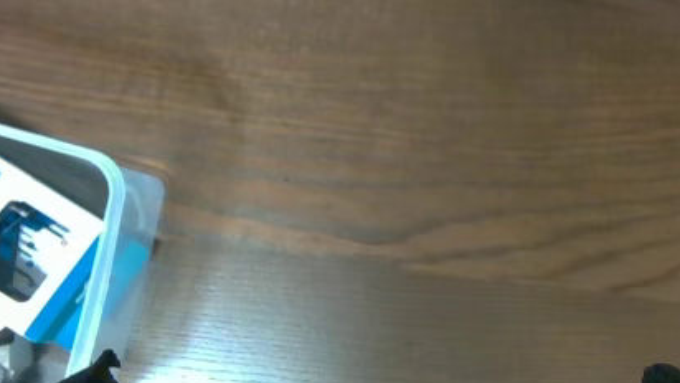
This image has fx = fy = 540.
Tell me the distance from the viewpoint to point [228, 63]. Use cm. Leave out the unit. 36.0
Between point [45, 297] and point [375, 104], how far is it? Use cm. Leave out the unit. 23.1
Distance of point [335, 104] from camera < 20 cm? no
